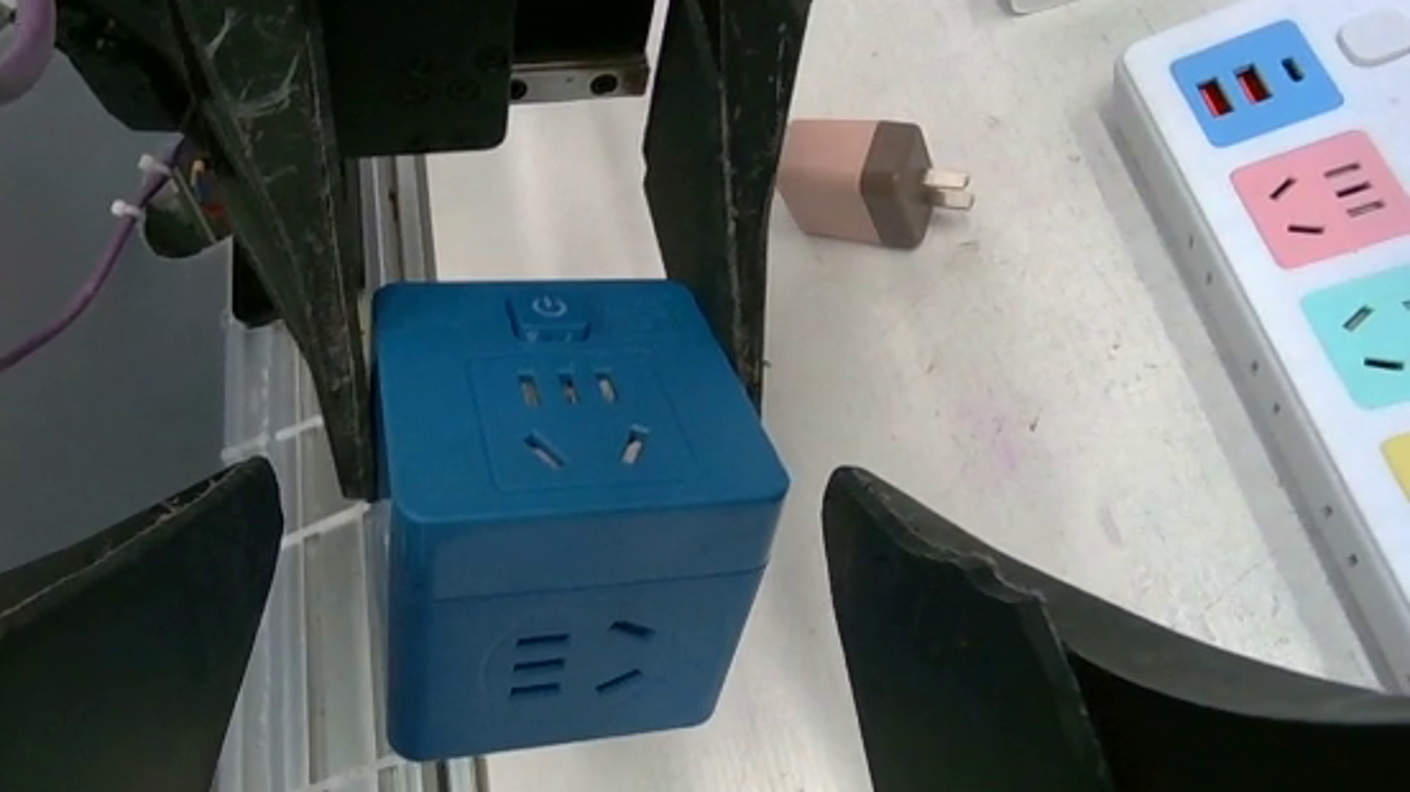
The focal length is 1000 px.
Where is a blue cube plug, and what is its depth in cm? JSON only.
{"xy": [583, 476], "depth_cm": 14.5}
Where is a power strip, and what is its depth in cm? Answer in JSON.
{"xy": [1265, 111], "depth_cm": 28.0}
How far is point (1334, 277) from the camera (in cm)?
25.7
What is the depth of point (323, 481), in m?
0.416
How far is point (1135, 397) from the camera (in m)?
0.295
